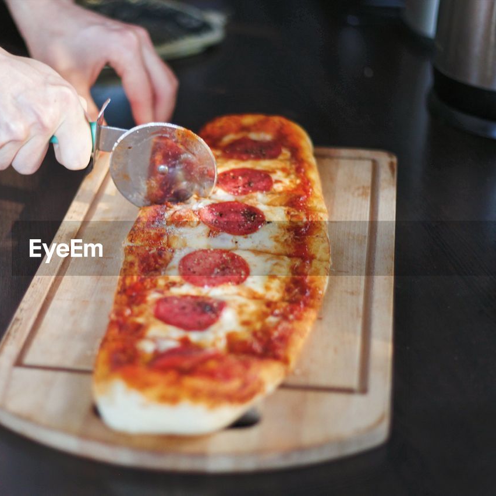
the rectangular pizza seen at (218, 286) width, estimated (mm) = 124
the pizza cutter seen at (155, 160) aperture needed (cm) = 5.9
